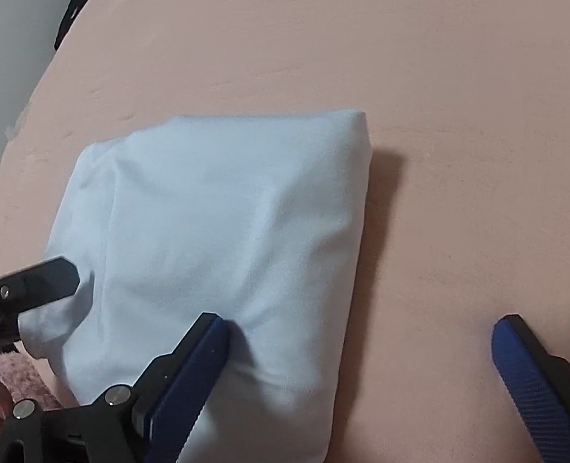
Given the folded pale blue garment located at (206, 278) and the point at (281, 71), the farther one from the lens is the point at (281, 71).
Checking the point at (252, 48) against the point at (493, 263), the farther from the camera turns out to be the point at (252, 48).
Out of the pink bed sheet located at (544, 98) and the point at (480, 440), closest to the camera is the point at (480, 440).
Looking through the camera, the point at (455, 356) is about 12.1 cm away.
From the look of it, the point at (261, 294) is 11.3 cm from the camera.
The pink bed sheet located at (544, 98) and the folded pale blue garment located at (206, 278) are 15.7 cm apart.
